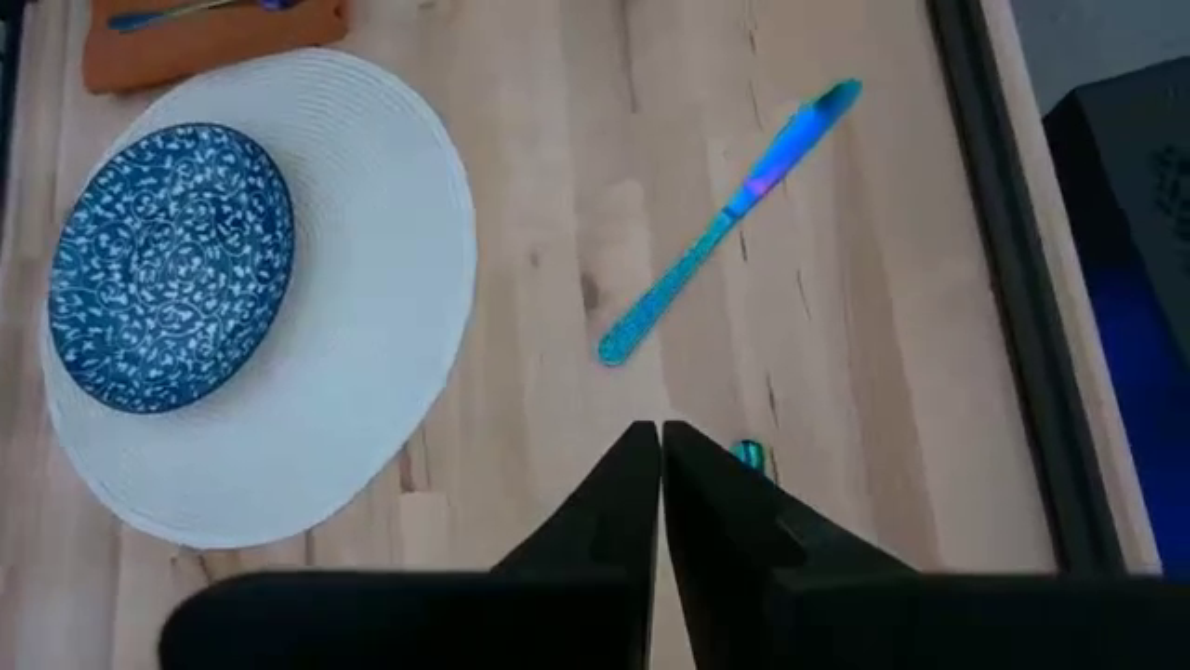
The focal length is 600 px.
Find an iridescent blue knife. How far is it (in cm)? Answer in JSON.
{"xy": [820, 114], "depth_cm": 36.3}
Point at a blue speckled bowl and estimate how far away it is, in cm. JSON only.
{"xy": [175, 244], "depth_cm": 44.7}
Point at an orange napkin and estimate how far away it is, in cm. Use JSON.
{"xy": [212, 38], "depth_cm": 47.3}
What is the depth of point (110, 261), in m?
0.458
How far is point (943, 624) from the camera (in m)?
0.035
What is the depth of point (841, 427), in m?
0.330
